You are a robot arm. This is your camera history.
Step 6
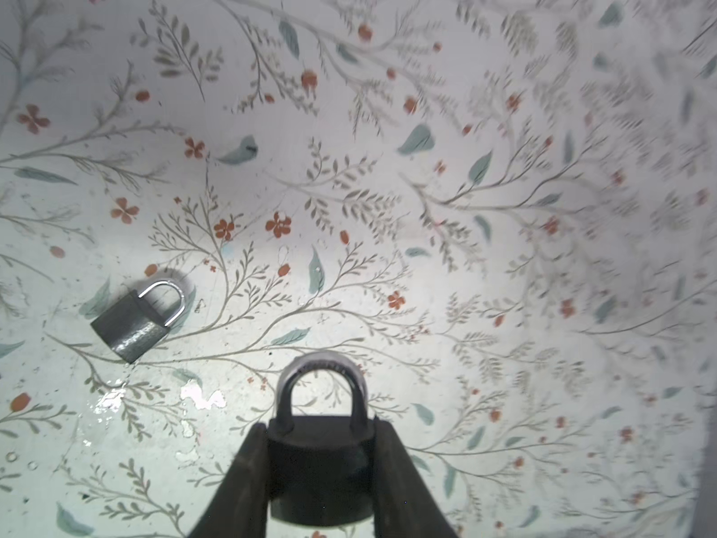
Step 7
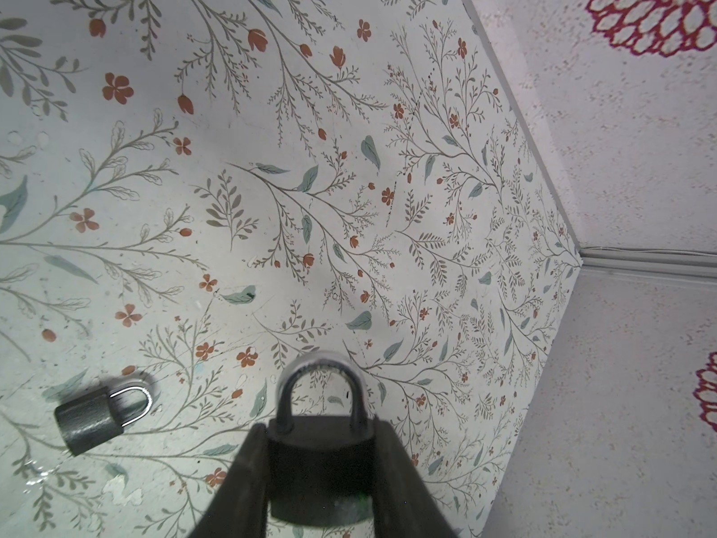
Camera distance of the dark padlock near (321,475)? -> About 79 millimetres.
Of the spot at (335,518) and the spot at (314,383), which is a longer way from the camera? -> The spot at (314,383).
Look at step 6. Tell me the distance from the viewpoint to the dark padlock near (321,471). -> About 78 millimetres.
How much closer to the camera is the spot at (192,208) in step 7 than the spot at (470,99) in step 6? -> 45 millimetres.
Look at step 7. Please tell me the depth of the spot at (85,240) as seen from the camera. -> About 169 millimetres.
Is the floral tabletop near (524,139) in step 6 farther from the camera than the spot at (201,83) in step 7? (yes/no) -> Yes.
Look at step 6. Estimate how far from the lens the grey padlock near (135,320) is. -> About 161 millimetres.
